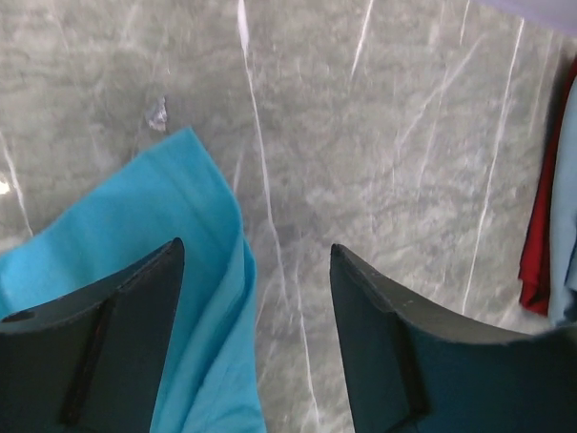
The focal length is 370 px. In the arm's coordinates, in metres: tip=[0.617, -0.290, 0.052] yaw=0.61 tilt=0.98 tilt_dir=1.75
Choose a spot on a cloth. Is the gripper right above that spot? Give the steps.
Cloth: pixel (171, 194)
Spot straight below the gripper: (230, 243)
Error right in the picture: about -0.028 m
Error up in the picture: about 0.022 m
Picture right, in the arm's axes = (cos(yaw), sin(yaw)) = (cos(0.61), sin(0.61)) = (0.820, 0.573)
Picture up, in the arm's axes = (-sin(yaw), cos(yaw)) = (-0.573, 0.820)
Move = error right * picture right + error up * picture up = -0.028 * (0.820, 0.573) + 0.022 * (-0.573, 0.820) = (-0.036, 0.002) m
New position = tip + move = (0.617, -0.290) + (-0.036, 0.002) = (0.581, -0.288) m
Length of the move = sqrt((-0.036)^2 + 0.002^2) = 0.036 m
Lined up (within 0.02 m)? 0.036 >= 0.02, so no
